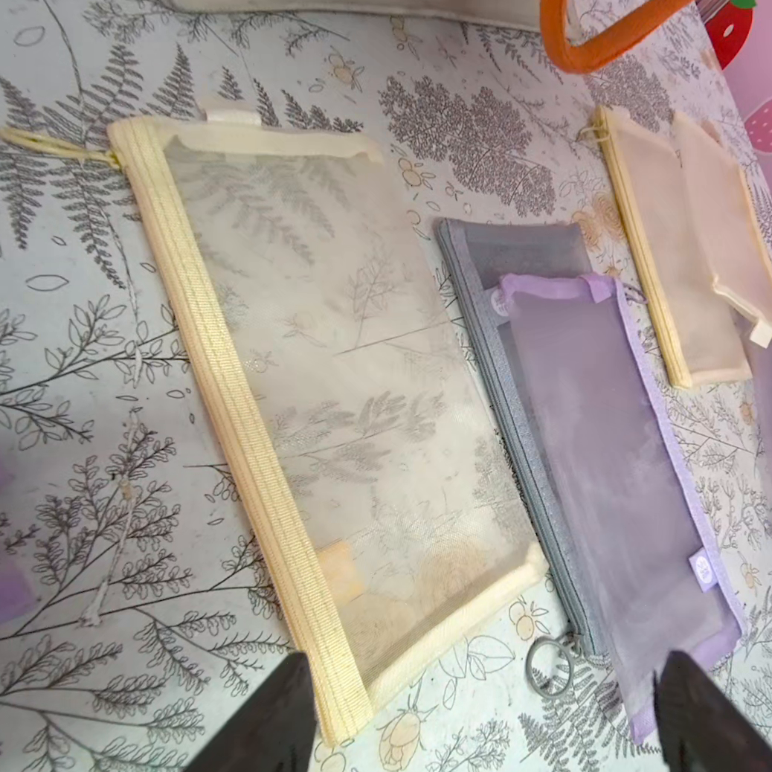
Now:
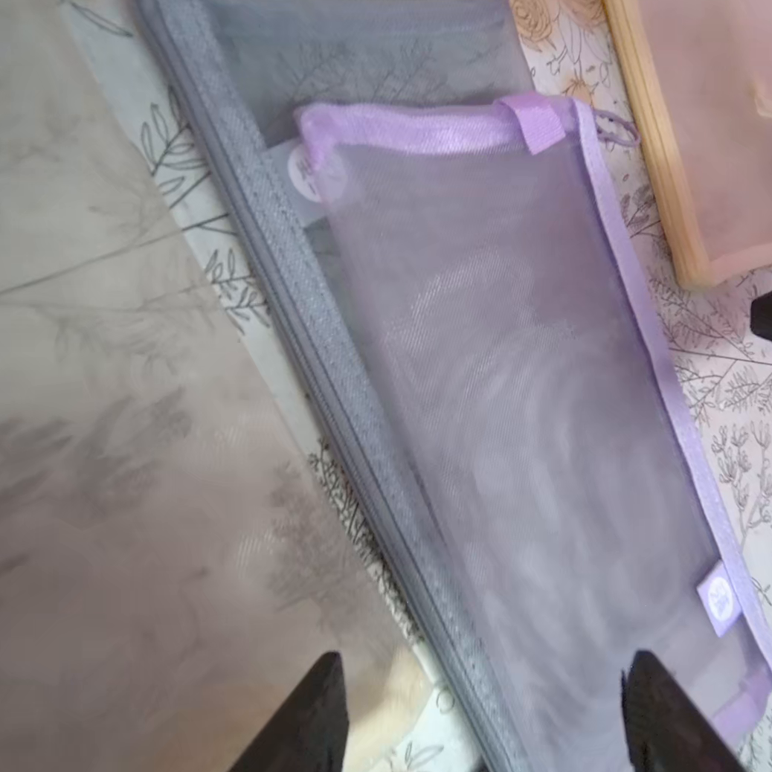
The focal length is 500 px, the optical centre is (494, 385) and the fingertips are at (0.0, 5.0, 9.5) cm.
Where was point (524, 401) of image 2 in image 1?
[593, 430]
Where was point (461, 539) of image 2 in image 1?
[565, 497]
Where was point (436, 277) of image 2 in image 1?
[553, 358]
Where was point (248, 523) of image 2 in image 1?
[466, 460]
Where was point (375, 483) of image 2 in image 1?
[523, 454]
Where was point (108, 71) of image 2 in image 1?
[425, 253]
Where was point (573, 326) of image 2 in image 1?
[617, 396]
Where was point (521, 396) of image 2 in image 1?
[592, 428]
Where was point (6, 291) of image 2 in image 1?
[389, 338]
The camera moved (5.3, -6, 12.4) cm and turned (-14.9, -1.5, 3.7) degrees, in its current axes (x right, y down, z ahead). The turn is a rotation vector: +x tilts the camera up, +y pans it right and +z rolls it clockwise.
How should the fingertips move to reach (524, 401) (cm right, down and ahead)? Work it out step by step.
Match in image 1: (593, 430)
Lens distortion: small
Corrected for the turn = (593, 430) rotated by (14.9, 1.5, -3.7) degrees = (607, 292)
Parallax in y = 292 - 401 = -109 px
Pixels from centre = 292 - 385 = -93 px
Depth = (focal length * move down - pixels from centre * move ahead) / parallax = (500 * (-6) - (-93) * 12.4) / (-109) = (-3000 - (-1153.2)) / (-109) = -1846.8 / (-109) = 16.9 cm
Right of the camera = (x - centre x) * depth / focal length = (524 - 494) * 16.9 / 500 = 1.0 cm
Down from the camera = (y - centre y) * depth / focal length = (401 - 385) * 16.9 / 500 = 0.5 cm
Offset = (right, down, depth) - fingertips = (1.0, 0.5, 16.9) - (0.0, 5.0, 9.5) = (1.0, -4.5, 7.4) cm
Between the fingers? no
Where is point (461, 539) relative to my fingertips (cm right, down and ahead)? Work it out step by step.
Match in image 1: (565, 497)
Lens distortion: small
Corrected for the turn = (565, 497) rotated by (14.9, 1.5, -3.7) degrees = (580, 360)
Parallax in y = 360 - 539 = -179 px
Pixels from centre = 360 - 385 = -25 px
Depth = (focal length * move down - pixels from centre * move ahead) / parallax = (500 * (-6) - (-25) * 12.4) / (-179) = (-3000 - (-310)) / (-179) = -2690 / (-179) = 15.0 cm
Right of the camera ~ -1.0 cm
Down from the camera ~ 4.3 cm
Offset = (right, down, depth) - fingertips = (-1.0, 4.3, 15.0) - (0.0, 5.0, 9.5) = (-1.0, -0.7, 5.5) cm
Between the fingers? no
